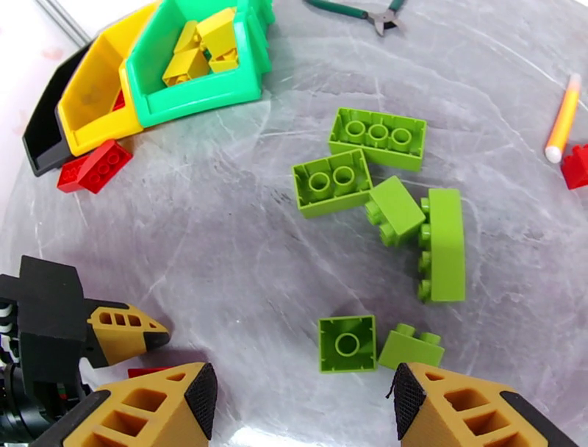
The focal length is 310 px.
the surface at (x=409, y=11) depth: 25.8 centimetres.
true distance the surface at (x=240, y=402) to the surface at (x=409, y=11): 39.5 centimetres.
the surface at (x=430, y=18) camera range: 24.8 centimetres.
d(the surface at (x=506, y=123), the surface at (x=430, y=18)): 14.9 centimetres.
